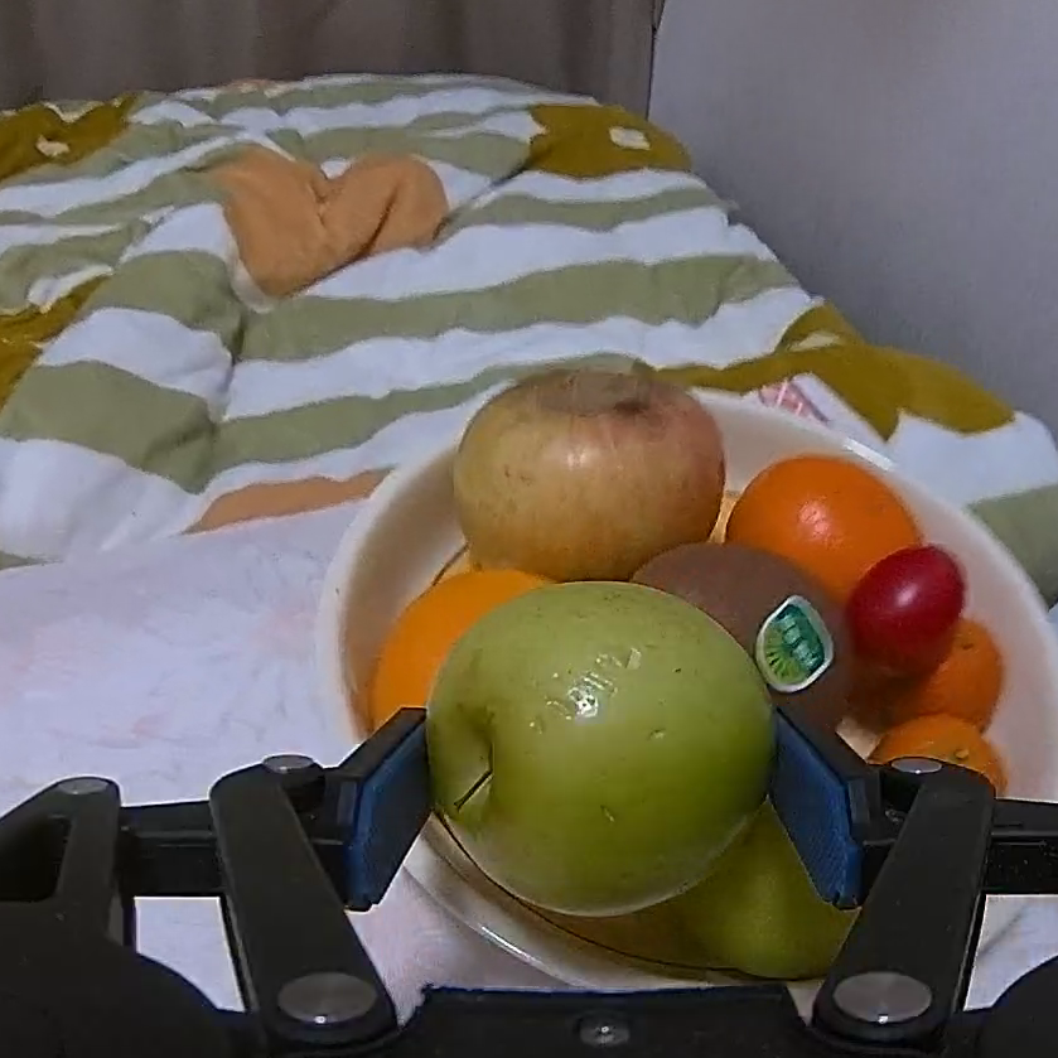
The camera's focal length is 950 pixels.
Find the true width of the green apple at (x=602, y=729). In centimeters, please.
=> Approximately 5.0 centimeters
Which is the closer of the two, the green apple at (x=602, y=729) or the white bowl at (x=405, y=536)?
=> The green apple
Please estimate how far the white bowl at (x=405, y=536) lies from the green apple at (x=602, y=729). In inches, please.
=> Approximately 5.6 inches
